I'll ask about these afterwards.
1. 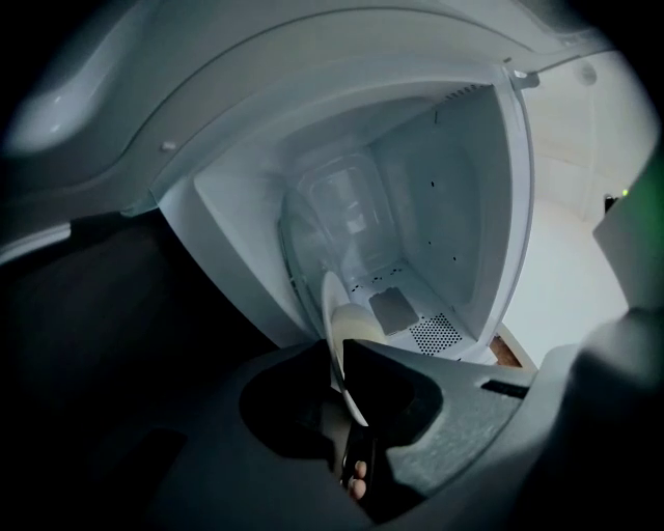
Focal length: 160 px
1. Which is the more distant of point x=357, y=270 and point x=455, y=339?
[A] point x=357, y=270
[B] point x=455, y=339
[A] point x=357, y=270
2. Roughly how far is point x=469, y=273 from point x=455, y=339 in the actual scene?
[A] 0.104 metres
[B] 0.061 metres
[A] 0.104 metres
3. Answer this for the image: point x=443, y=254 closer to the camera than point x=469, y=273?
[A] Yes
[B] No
[B] No
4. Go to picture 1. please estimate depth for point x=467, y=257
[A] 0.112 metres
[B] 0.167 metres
[B] 0.167 metres
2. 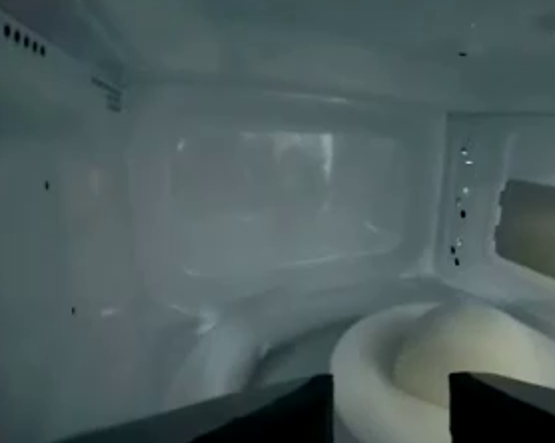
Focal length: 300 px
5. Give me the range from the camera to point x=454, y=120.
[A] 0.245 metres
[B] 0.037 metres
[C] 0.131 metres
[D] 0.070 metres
[A] 0.245 metres
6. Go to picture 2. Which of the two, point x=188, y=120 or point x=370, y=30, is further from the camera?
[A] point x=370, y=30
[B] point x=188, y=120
[B] point x=188, y=120
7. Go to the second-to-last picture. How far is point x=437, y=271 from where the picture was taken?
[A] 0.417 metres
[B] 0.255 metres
[B] 0.255 metres
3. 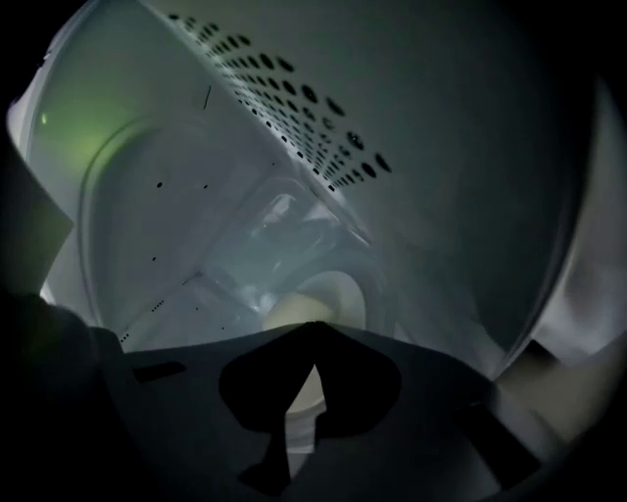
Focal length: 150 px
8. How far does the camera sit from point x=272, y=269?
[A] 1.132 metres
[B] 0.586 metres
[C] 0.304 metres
[C] 0.304 metres
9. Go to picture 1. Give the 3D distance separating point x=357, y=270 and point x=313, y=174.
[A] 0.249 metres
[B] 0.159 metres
[A] 0.249 metres
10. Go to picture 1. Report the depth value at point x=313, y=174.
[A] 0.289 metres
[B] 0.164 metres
[A] 0.289 metres
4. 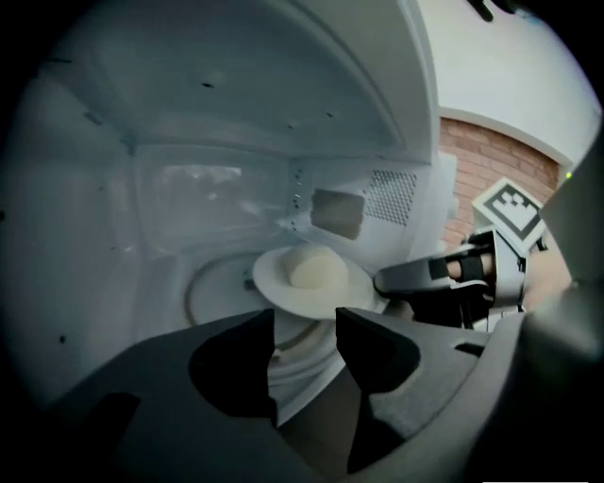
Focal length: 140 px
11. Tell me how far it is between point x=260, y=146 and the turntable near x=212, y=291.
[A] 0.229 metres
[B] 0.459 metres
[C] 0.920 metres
[A] 0.229 metres
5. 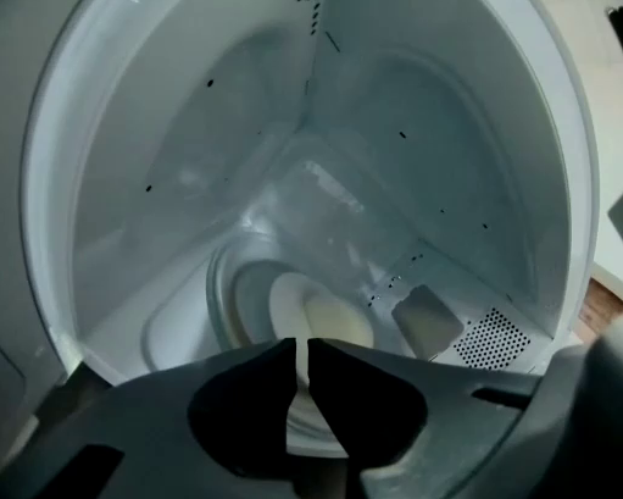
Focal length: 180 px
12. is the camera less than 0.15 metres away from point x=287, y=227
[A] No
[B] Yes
[A] No
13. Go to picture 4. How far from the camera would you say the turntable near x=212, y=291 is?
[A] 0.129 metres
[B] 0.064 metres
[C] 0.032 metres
[A] 0.129 metres
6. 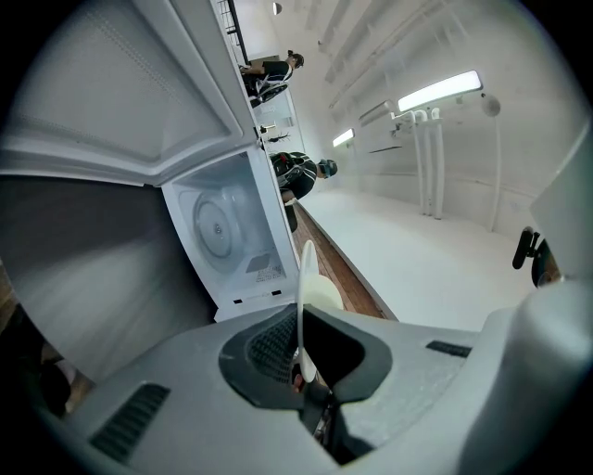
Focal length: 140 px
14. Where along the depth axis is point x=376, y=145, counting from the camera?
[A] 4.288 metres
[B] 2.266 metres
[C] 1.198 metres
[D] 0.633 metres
[B] 2.266 metres
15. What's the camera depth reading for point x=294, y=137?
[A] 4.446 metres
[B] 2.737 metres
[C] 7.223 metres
[A] 4.446 metres
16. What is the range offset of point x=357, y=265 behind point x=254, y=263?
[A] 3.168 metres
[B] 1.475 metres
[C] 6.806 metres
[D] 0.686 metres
[D] 0.686 metres
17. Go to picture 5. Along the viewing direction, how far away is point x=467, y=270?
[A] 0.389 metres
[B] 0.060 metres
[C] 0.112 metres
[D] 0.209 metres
[D] 0.209 metres
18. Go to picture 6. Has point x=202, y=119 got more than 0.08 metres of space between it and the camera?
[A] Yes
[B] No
[A] Yes
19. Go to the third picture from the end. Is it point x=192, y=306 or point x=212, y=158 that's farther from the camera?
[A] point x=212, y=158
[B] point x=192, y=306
[A] point x=212, y=158
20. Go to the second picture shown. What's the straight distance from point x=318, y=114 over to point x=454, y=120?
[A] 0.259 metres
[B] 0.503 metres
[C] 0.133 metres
[C] 0.133 metres
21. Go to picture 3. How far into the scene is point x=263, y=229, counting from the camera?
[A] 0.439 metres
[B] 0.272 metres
[B] 0.272 metres
